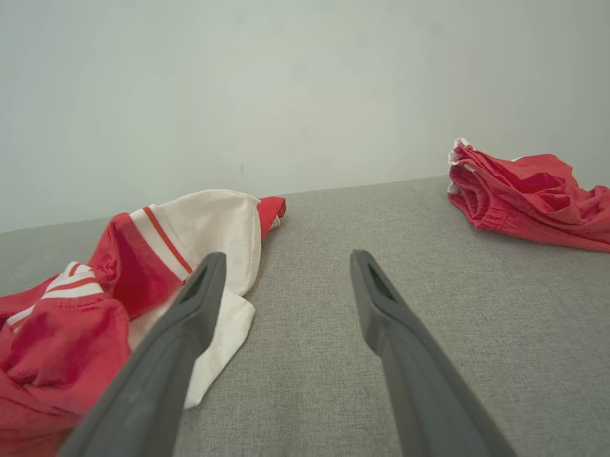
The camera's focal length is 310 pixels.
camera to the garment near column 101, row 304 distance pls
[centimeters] Seen from the camera, the garment near column 101, row 304 lies at a depth of 16.4 cm.
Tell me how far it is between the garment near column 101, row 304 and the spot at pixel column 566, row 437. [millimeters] In the real scene, the garment near column 101, row 304 and the spot at pixel column 566, row 437 are separated by 262 mm, point to point.
